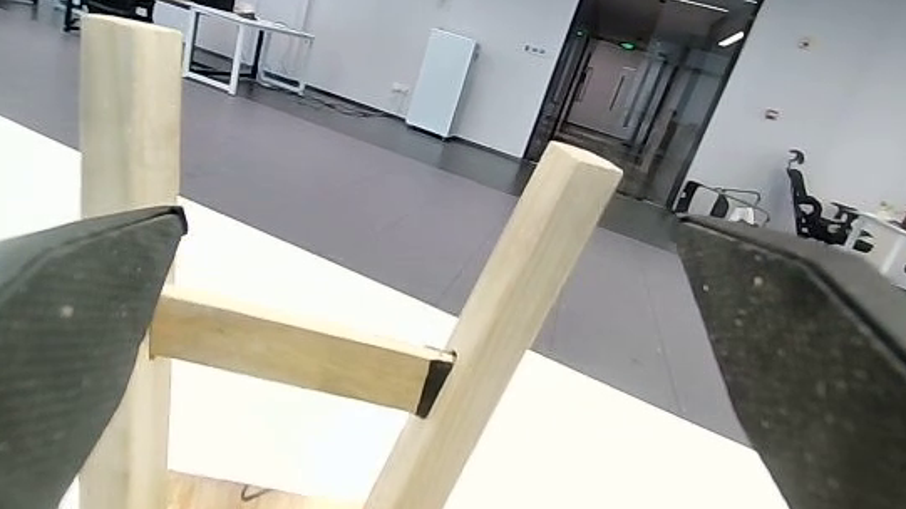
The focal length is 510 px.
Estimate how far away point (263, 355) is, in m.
0.189
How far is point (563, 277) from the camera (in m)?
0.182
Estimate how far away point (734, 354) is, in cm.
7.8
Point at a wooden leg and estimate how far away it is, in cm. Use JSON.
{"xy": [563, 201], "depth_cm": 17.6}
